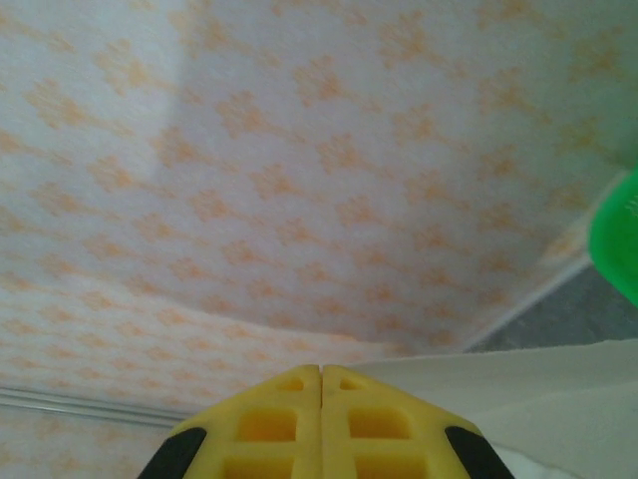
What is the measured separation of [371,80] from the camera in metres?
0.403

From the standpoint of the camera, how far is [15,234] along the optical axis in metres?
0.542

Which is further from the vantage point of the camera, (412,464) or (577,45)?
(577,45)

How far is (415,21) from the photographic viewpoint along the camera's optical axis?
364 millimetres

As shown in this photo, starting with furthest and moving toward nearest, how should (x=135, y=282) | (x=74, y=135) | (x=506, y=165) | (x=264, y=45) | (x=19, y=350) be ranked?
1. (x=19, y=350)
2. (x=135, y=282)
3. (x=506, y=165)
4. (x=74, y=135)
5. (x=264, y=45)

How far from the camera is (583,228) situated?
21.93 inches

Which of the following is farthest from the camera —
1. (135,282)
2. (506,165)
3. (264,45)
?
(135,282)

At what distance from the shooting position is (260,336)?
2.449 feet

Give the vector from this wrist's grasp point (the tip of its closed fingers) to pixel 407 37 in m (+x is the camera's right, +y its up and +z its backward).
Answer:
(0.081, 0.227, -0.280)

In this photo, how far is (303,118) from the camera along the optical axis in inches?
16.98

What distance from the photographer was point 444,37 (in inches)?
14.74

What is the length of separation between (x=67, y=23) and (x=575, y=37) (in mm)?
483

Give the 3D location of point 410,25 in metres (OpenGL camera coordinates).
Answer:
(0.082, 0.199, -0.366)

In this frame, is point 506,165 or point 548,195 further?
point 548,195

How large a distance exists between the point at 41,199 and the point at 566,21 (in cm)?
63.0

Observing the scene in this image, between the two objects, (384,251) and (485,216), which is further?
(384,251)

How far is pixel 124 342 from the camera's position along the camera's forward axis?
75.1 centimetres

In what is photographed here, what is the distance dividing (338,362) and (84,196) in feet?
1.864

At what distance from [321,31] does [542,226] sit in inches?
16.10

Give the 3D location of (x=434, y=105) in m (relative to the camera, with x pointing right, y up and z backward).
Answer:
(0.121, 0.143, -0.424)

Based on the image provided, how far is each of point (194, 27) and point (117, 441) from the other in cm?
94.9

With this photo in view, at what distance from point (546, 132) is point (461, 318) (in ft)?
1.252

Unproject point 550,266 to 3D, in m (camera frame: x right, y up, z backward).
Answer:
(0.358, -0.048, -0.608)

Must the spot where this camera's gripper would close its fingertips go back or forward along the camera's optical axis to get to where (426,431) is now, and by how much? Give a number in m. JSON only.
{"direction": "back", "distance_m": 0.031}

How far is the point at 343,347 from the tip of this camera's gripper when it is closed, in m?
0.713

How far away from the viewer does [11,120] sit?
1.387ft

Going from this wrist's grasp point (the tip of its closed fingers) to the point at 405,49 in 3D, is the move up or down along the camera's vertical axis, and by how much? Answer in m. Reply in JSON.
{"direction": "up", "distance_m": 0.219}
